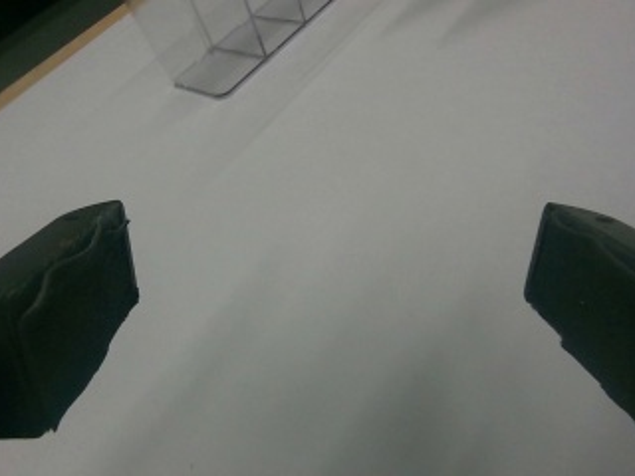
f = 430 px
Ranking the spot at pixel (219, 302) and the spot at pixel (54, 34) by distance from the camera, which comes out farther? spot at pixel (54, 34)
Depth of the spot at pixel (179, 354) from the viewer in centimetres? 16.5
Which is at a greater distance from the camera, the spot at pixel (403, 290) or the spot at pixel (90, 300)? spot at pixel (403, 290)
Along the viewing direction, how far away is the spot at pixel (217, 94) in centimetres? 26.9
